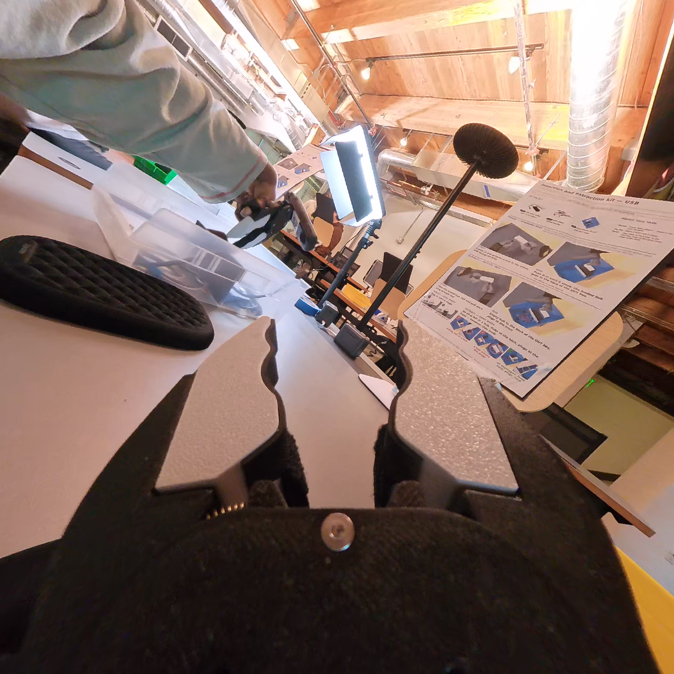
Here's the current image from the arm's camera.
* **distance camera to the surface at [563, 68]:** 253.6 centimeters
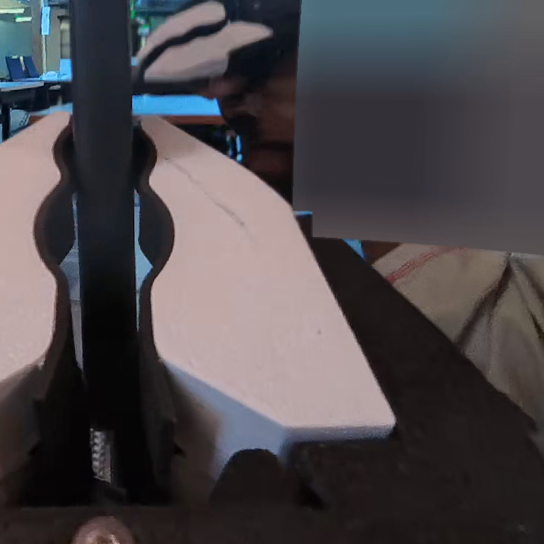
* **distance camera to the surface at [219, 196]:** 9.9 centimeters
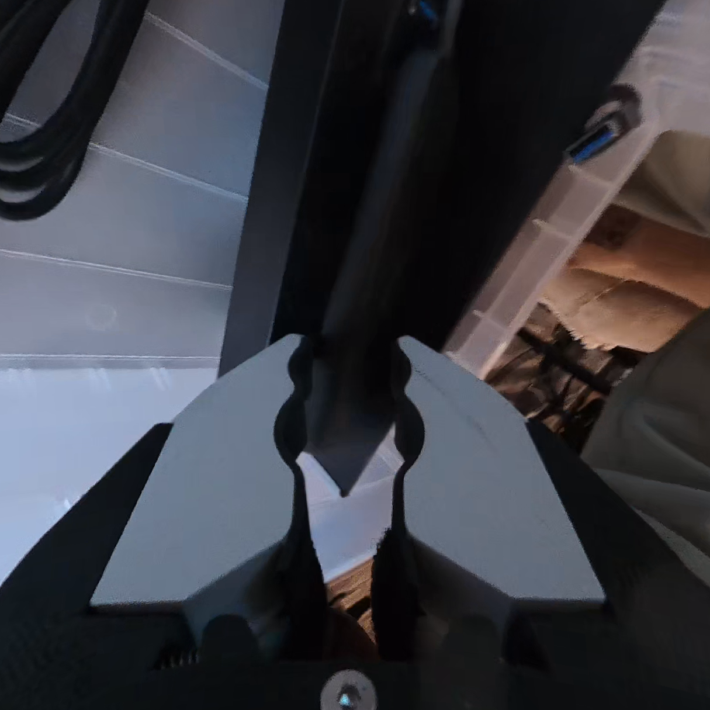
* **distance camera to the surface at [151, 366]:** 18.6 centimeters
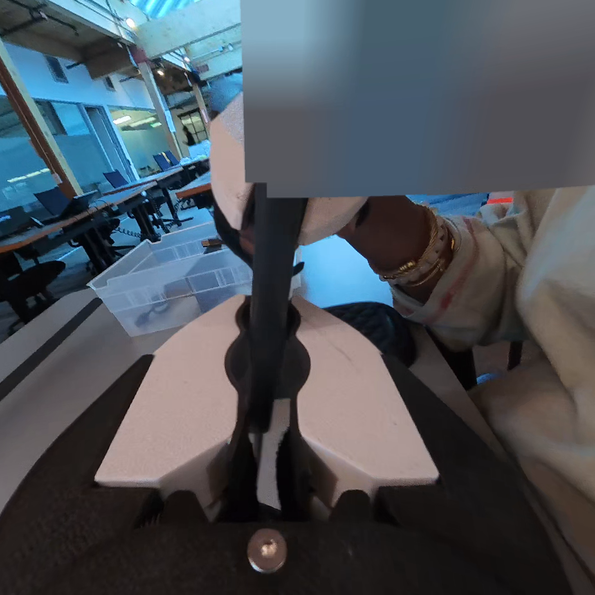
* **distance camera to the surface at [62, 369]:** 45.8 centimeters
